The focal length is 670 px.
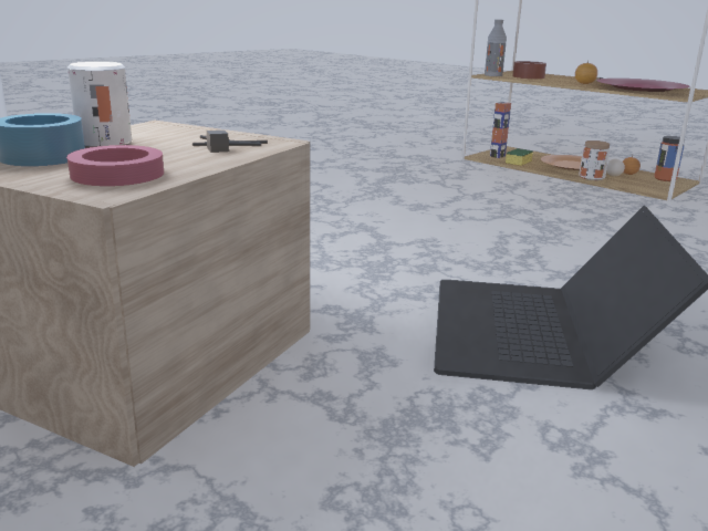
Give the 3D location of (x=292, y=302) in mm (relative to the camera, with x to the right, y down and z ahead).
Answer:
(-97, 58, 1049)

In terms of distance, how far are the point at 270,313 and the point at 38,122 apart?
1.347ft

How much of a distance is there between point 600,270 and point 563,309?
94mm

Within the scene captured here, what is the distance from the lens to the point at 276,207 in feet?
3.122

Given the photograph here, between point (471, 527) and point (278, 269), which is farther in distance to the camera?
point (278, 269)

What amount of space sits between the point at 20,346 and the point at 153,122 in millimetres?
460

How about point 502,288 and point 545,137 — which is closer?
point 502,288

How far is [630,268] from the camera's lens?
1100 millimetres

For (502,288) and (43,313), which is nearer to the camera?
(43,313)

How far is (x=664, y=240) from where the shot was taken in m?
1.061

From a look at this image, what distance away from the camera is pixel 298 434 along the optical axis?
0.859m

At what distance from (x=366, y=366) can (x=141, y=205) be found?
1.482 ft

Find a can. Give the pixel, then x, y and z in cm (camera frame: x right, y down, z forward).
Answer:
(101, 102), at (-34.1, -22.0, 89.7)

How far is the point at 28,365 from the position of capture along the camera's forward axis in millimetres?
825

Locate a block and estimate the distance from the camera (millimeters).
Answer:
(217, 141), 917 millimeters

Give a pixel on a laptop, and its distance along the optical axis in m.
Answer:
(571, 315), 1.174 m

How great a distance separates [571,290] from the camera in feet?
4.068

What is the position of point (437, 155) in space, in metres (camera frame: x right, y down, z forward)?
(0.302, -0.398, 2.408)

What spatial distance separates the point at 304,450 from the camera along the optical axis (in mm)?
828

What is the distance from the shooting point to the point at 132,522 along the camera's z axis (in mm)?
709
